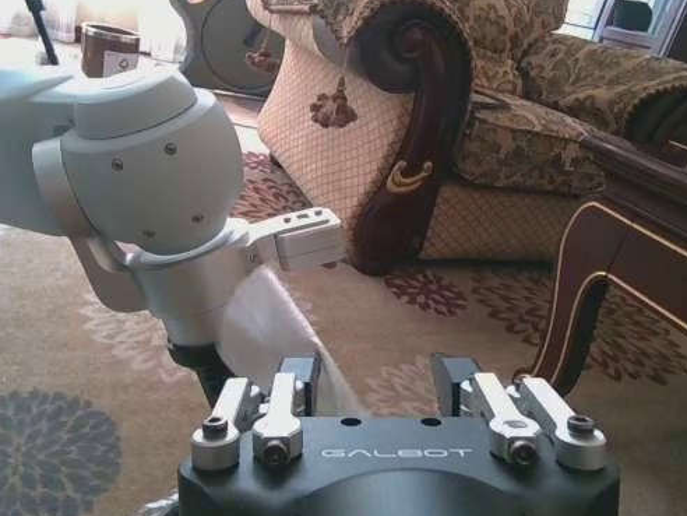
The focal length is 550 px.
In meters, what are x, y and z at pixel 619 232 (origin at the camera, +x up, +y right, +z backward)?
(0.040, 0.438, -0.859)

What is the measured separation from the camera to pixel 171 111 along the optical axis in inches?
10.27

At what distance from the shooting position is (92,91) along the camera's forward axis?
26.6 centimetres

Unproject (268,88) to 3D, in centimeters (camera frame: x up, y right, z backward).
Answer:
(86.0, -37.9, -276.0)

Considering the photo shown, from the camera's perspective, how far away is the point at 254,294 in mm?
314

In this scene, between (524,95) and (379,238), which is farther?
(524,95)

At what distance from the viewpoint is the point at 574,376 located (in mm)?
980

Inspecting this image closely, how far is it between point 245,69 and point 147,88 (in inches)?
101.77

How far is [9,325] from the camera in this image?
2.978 feet

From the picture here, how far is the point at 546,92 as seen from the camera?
1749mm

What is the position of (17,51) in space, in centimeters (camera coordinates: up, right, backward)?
(98.9, -155.8, -258.7)

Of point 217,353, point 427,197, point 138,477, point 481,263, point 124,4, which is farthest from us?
point 124,4

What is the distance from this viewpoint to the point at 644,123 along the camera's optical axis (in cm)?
148.3

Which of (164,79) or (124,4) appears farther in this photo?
(124,4)

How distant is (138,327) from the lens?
3.227ft

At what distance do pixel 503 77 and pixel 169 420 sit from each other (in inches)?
54.81

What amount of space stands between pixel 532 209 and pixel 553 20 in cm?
84.4

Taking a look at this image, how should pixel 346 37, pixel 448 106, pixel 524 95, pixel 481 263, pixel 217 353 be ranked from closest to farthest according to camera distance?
pixel 217 353 < pixel 346 37 < pixel 448 106 < pixel 481 263 < pixel 524 95

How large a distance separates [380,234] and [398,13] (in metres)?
0.503

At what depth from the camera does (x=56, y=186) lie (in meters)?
0.267

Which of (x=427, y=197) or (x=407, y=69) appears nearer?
(x=407, y=69)

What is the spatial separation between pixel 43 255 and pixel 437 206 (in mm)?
888

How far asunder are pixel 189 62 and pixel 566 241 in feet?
7.072
